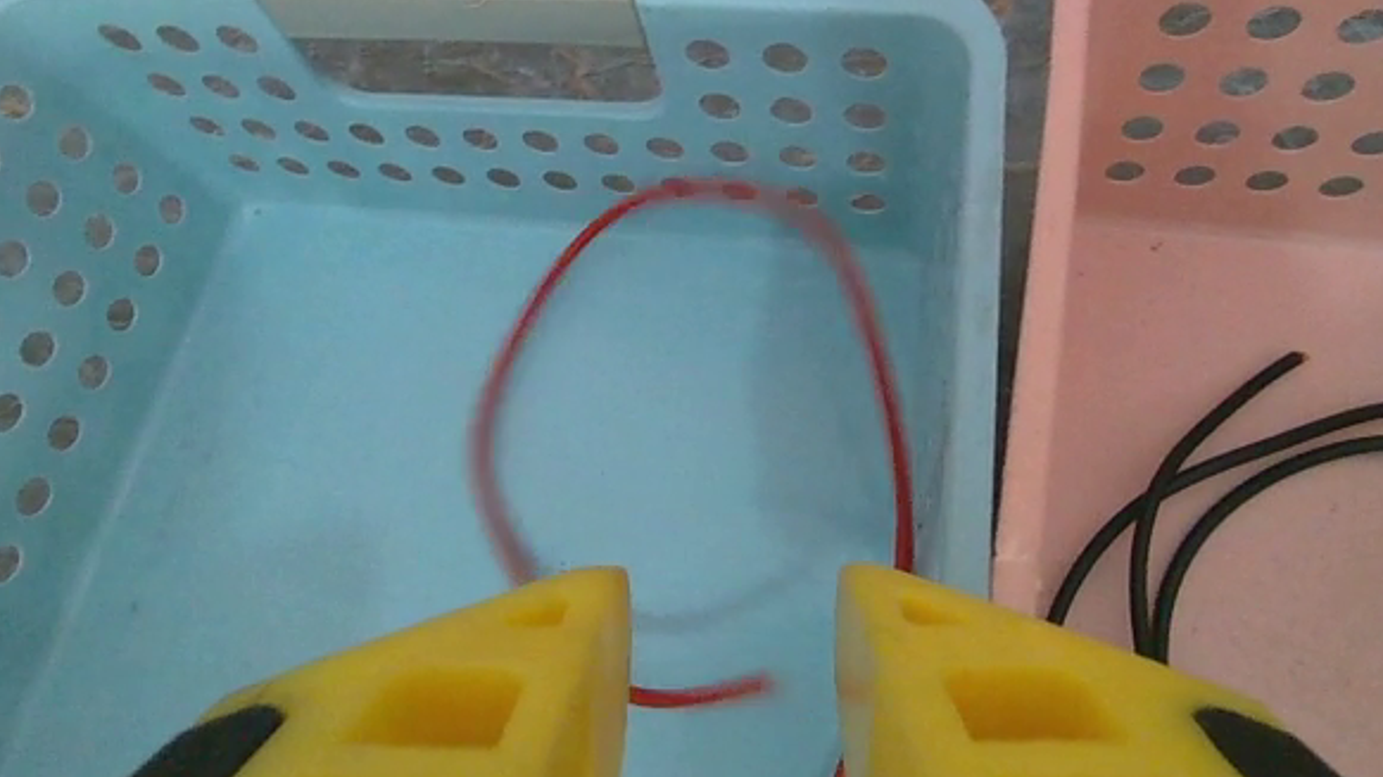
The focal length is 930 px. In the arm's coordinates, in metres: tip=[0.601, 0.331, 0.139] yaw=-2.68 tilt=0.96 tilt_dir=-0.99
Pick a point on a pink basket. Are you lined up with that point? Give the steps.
Pink basket: pixel (1258, 196)
Spot straight below the gripper: (824, 682)
Error right in the picture ~ 0.101 m
Error up in the picture ~ 0.095 m
Picture right, in the arm's axes = (cos(yaw), sin(yaw)) = (cos(-2.68), sin(-2.68)) = (-0.895, -0.445)
Picture up, in the arm's axes = (-sin(yaw), cos(yaw)) = (0.445, -0.895)
Move = error right * picture right + error up * picture up = 0.101 * (-0.895, -0.445) + 0.095 * (0.445, -0.895) = (-0.048, -0.130) m
Target = tip + move = (0.601, 0.331) + (-0.048, -0.130) = (0.553, 0.201) m
Length of the move = sqrt((-0.048)**2 + (-0.130)**2) = 0.139 m
Lined up (within 0.02 m)? 0.139 >= 0.02, so no
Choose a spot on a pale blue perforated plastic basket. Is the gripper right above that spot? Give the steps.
Pale blue perforated plastic basket: pixel (234, 319)
Spot straight below the gripper: (824, 682)
Error right in the picture ~ -0.152 m
Error up in the picture ~ 0.088 m
Picture right, in the arm's axes = (cos(yaw), sin(yaw)) = (cos(-2.68), sin(-2.68)) = (-0.895, -0.445)
Picture up, in the arm's axes = (-sin(yaw), cos(yaw)) = (0.445, -0.895)
Move = error right * picture right + error up * picture up = -0.152 * (-0.895, -0.445) + 0.088 * (0.445, -0.895) = (0.175, -0.011) m
Target = tip + move = (0.601, 0.331) + (0.175, -0.011) = (0.776, 0.320) m
Length of the move = sqrt(0.175**2 + (-0.011)**2) = 0.175 m
Lined up (within 0.02 m)? 0.175 >= 0.02, so no
